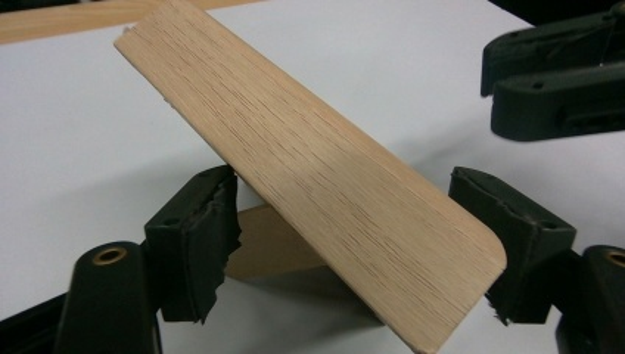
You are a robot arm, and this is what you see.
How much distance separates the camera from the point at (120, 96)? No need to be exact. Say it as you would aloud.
Twenty-four centimetres
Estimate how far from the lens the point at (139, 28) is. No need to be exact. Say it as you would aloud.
Ten centimetres
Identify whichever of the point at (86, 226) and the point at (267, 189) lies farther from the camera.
The point at (86, 226)
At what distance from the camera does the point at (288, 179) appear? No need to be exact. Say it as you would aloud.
Eight centimetres
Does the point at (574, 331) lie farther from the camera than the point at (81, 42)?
Nope
